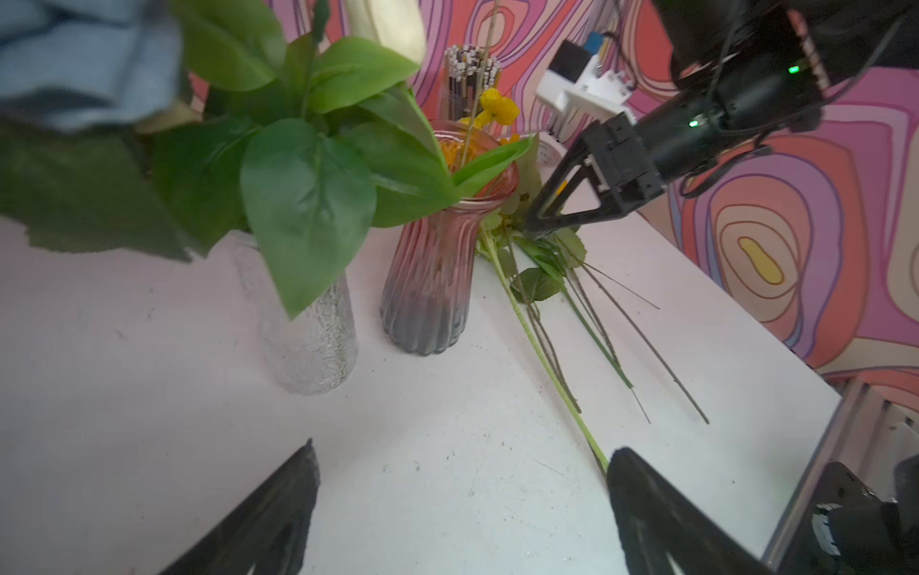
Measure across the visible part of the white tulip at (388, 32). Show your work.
Actual size: about 3.2 cm
Endpoints: (351, 32), (425, 32)
Size in the image = 425 - 351 = 74 px
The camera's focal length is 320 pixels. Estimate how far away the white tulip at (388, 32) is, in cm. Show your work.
Distance = focal length * actual size / size in the image = 320 * 3.2 / 74 = 13.8 cm
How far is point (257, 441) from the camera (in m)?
0.290
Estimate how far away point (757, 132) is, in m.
0.225
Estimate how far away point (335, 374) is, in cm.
31.2
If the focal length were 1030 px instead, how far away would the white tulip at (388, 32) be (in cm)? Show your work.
Distance = focal length * actual size / size in the image = 1030 * 3.2 / 74 = 44.5 cm
